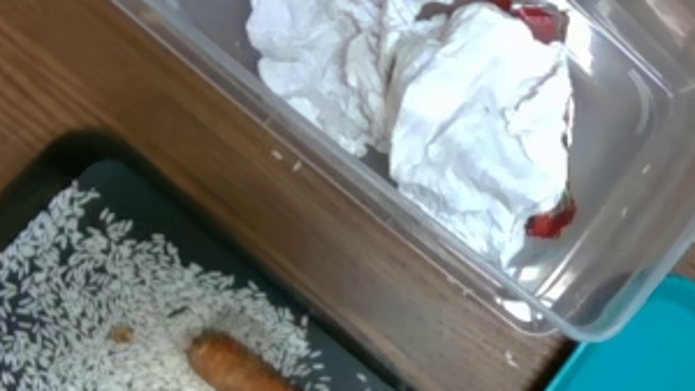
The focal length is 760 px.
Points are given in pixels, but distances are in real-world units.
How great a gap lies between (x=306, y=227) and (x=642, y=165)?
205 millimetres

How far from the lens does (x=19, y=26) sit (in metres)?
0.425

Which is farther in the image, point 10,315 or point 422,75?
point 10,315

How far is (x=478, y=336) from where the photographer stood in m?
0.431

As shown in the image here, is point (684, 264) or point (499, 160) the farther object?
point (684, 264)

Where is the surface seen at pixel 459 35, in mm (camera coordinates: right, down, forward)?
(58, -80, 384)

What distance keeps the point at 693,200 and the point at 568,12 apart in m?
0.148

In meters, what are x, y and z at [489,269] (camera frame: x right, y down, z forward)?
(0.068, 0.035, 0.353)

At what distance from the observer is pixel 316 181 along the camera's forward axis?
0.430 metres

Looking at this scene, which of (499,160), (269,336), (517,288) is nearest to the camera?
(517,288)

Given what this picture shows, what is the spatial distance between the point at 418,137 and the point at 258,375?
0.487ft

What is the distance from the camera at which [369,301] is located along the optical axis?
1.403 ft

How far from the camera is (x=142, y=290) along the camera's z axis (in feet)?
1.368

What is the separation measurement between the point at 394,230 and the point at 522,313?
90mm

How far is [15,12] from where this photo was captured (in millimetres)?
425

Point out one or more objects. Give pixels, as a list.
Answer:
- clear tub (668,144)

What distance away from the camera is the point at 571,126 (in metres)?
0.398

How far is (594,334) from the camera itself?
1.086 feet
